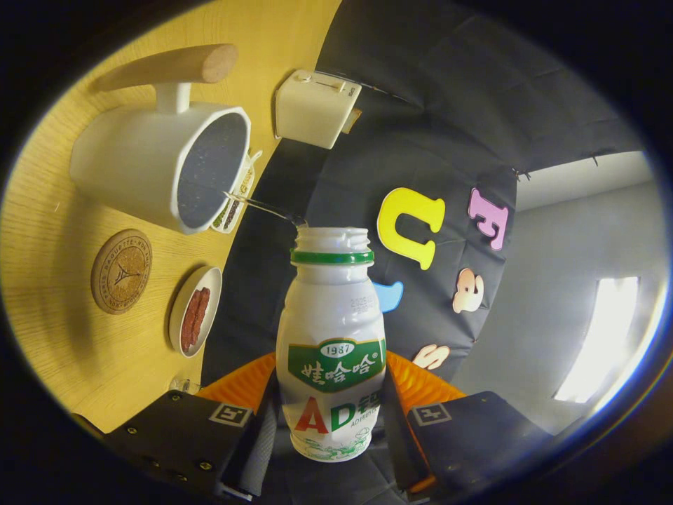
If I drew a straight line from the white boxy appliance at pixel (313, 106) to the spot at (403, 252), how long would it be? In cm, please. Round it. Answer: roughly 65 cm
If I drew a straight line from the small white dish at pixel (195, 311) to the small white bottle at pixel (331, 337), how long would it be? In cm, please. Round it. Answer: roughly 35 cm
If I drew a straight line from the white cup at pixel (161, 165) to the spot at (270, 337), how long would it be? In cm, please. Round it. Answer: roughly 77 cm
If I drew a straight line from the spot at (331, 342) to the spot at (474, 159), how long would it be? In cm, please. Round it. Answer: roughly 124 cm
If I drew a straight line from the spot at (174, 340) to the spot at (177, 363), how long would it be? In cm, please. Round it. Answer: roughly 11 cm
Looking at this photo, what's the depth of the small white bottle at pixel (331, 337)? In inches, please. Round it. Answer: roughly 4 in
